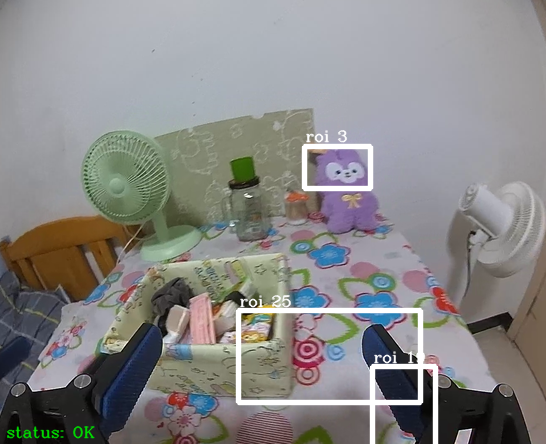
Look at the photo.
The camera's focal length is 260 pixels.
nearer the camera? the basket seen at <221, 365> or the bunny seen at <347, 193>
The basket.
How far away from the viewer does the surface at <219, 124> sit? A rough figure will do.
About 63 cm.
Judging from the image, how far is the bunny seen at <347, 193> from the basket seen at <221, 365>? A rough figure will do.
About 46 cm.
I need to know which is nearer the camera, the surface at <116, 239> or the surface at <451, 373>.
The surface at <451, 373>.
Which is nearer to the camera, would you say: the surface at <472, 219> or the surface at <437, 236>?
The surface at <472, 219>.
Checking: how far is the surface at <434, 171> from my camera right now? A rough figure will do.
About 65 cm.
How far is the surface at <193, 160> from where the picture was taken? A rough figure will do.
About 67 cm.
